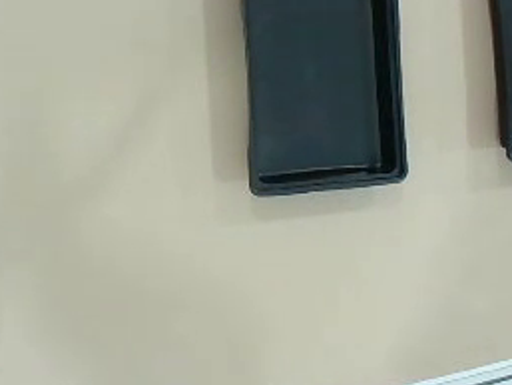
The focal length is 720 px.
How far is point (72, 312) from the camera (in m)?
0.560
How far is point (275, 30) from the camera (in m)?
0.589
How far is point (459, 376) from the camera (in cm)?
84.4
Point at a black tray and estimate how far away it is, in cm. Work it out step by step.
Location: (319, 18)
Edge pixels: (247, 77), (399, 68)
Size in the image = √((399 - 247)² + (77 - 68)²) = 152 px
Actual size ≈ 12.9 cm
Distance from the camera = focal length × actual size / size in the image = 720 × 12.9 / 152 = 61.1 cm
